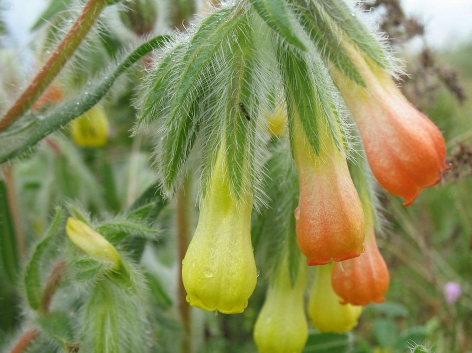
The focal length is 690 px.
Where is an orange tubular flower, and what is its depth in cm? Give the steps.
Pixel: (392, 130)
Opposite edges: (341, 43), (425, 187)
Span in the image = √((425 − 341)² + (187 − 43)²) = 167 px
Real span ≈ 1.8 cm
Depth = focal length × real span / span in the image = 690 × 1.8 / 167 = 7.4 cm
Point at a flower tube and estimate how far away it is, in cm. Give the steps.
Pixel: (221, 248)
Opposite edges: (219, 310), (223, 150)
Span in the image = √((223 − 219)² + (310 − 150)²) = 160 px
Real span ≈ 1.8 cm
Depth = focal length × real span / span in the image = 690 × 1.8 / 160 = 7.8 cm
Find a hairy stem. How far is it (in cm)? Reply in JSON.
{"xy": [183, 316], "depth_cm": 12.2}
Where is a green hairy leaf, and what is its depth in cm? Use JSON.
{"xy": [51, 118], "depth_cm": 9.3}
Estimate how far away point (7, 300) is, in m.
0.14
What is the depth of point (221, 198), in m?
0.08
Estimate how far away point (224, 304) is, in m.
0.08
